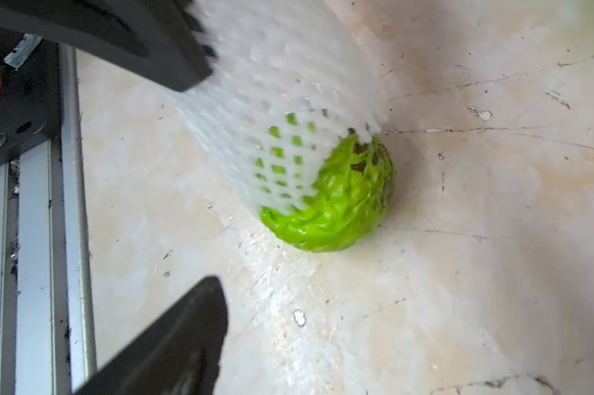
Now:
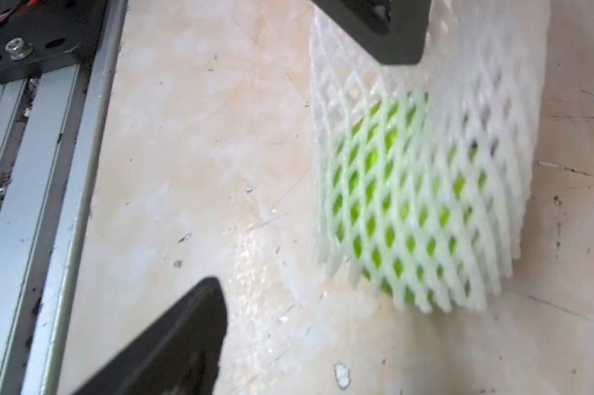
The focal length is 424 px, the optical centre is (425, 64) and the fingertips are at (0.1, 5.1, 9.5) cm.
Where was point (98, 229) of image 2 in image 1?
[99, 264]
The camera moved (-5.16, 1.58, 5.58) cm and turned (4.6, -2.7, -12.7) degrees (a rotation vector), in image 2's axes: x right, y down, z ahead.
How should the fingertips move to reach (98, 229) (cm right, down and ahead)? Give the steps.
Match in image 1: (99, 264)
Lens distortion: small, but non-square pixels can throw off triangulation
Depth by eye ≈ 19.8 cm
Right of the camera ≈ -15.3 cm
Down from the camera ≈ 7.2 cm
From the fingertips = (right, down, depth) - fingertips = (-15.3, 7.2, 19.8) - (0.1, 5.1, 9.5) = (-15.4, 2.1, 10.3) cm
Is that point where the fingertips would close? no
